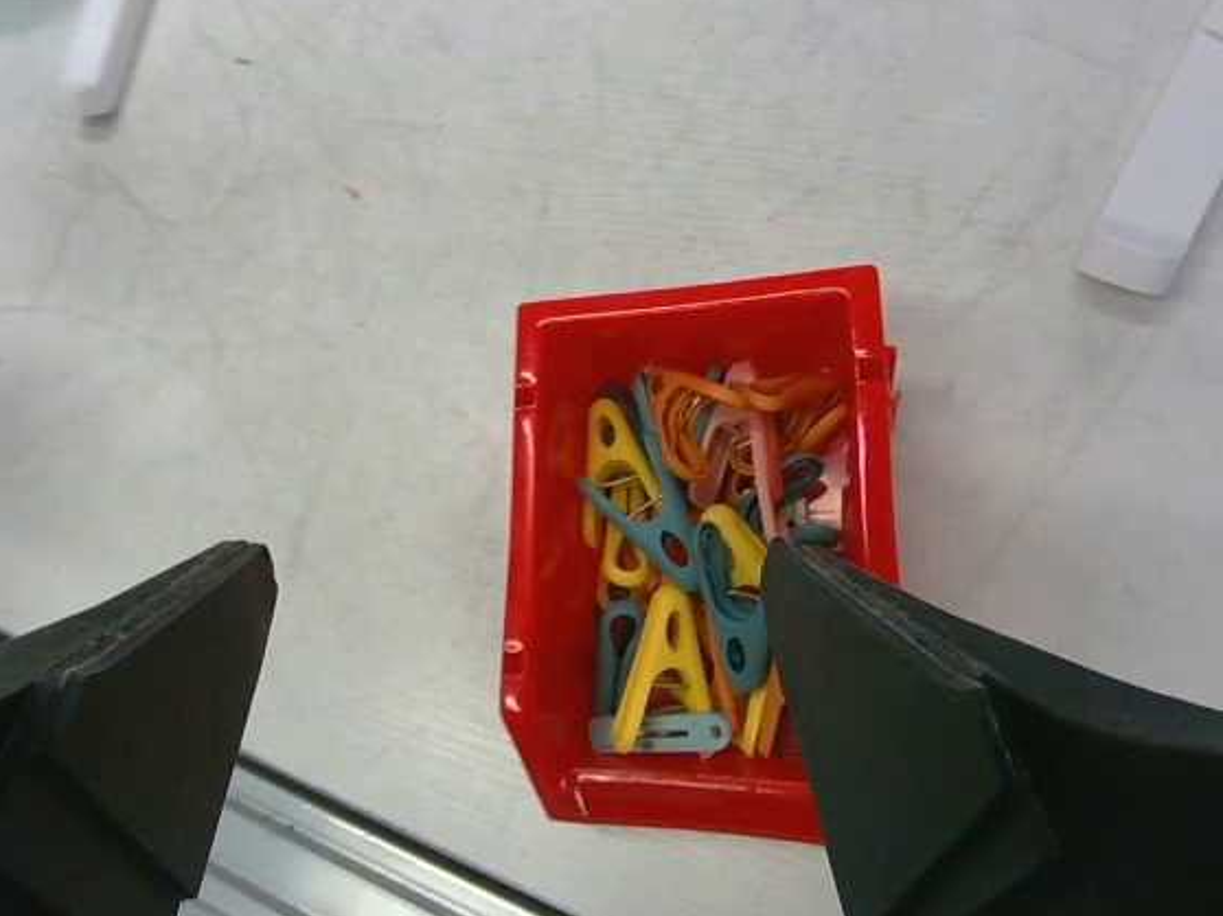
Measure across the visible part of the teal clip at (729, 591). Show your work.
Physical size: about 5.5 cm
Endpoints: (713, 525), (755, 689)
Apparent size = sqrt((755 - 713)^2 + (689 - 525)^2) = 169 px
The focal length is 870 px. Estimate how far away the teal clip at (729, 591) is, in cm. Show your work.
Distance from the camera = focal length * physical size / apparent size = 870 * 5.5 / 169 = 28.3 cm
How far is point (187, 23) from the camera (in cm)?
51.8
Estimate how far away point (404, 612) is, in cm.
38.0
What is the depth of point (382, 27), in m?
0.462
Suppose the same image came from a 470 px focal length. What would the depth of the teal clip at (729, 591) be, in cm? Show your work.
Distance from the camera = focal length * physical size / apparent size = 470 * 5.5 / 169 = 15.3 cm
